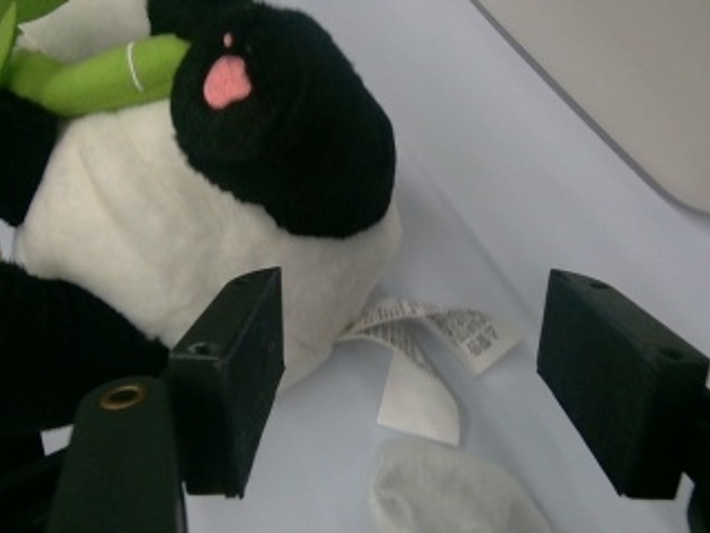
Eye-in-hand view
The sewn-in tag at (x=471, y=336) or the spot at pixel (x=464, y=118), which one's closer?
the sewn-in tag at (x=471, y=336)
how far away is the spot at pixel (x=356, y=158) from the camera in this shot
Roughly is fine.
127 millimeters
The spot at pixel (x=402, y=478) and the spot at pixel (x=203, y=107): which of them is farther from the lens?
the spot at pixel (x=402, y=478)
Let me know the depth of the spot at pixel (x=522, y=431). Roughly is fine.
188 millimeters
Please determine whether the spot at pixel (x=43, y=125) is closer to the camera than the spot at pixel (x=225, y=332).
nope
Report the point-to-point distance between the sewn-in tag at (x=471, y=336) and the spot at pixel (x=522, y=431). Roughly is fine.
43 millimeters
